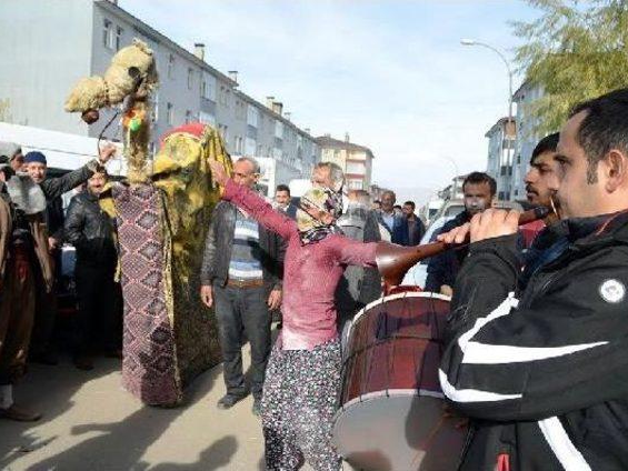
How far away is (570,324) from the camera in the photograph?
4.15 feet

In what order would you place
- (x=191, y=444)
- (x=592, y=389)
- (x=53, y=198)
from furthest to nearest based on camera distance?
(x=53, y=198), (x=191, y=444), (x=592, y=389)

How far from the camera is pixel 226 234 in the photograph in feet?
17.6

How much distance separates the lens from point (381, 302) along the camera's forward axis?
265 centimetres

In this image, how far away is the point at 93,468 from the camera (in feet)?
13.4

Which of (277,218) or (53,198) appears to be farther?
(53,198)

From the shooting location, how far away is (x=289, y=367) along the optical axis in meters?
3.43

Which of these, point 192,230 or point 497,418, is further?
point 192,230

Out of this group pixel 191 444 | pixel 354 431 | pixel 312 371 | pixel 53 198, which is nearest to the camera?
pixel 354 431

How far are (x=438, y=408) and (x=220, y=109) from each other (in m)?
49.3

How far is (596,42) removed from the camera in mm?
9888

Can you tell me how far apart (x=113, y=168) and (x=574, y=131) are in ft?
28.1

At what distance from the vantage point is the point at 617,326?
1.24m

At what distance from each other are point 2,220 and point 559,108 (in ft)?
28.4

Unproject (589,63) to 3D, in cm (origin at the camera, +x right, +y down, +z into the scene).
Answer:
(428, -267, 992)

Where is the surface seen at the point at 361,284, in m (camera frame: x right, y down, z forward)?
(0.48, 0.50, 6.45)

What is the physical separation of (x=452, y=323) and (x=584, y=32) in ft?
33.0

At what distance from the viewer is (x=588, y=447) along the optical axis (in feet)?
4.24

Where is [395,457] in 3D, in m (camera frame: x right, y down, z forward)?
(0.31, 0.84, 2.41)

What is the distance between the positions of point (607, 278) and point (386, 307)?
140 centimetres

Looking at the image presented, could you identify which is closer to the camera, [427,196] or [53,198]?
[53,198]

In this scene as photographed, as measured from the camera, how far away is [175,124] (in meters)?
42.0

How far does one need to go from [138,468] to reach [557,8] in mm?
9908
